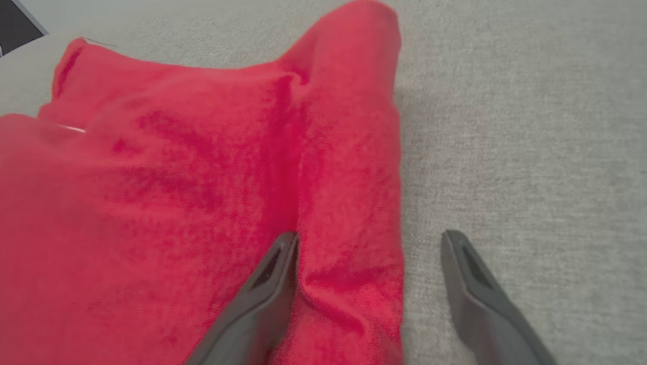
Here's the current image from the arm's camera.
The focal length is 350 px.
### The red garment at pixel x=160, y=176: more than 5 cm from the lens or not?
Yes

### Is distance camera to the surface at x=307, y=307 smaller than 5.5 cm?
No

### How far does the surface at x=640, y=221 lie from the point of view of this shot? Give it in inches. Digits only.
3.1

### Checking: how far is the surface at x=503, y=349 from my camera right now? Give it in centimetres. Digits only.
6.2

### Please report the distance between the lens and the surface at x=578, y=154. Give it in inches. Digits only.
3.8

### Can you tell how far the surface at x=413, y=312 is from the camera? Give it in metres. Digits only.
0.088

